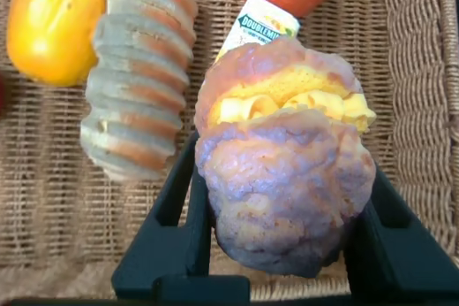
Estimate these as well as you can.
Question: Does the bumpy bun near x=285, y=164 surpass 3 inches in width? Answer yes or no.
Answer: No

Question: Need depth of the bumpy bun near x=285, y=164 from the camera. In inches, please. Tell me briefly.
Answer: The bumpy bun near x=285, y=164 appears at a camera distance of 2.9 inches.

